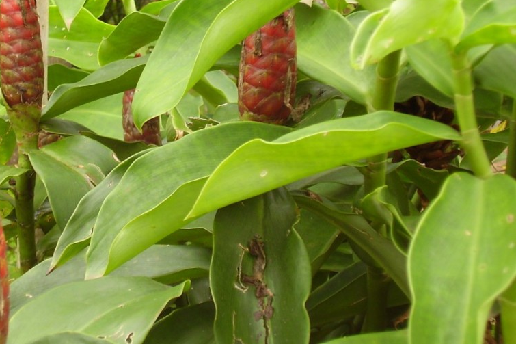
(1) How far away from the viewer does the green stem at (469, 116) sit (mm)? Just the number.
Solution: 691
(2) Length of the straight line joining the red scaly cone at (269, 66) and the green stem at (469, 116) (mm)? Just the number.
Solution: 155
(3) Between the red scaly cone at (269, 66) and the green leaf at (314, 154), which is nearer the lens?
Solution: green leaf
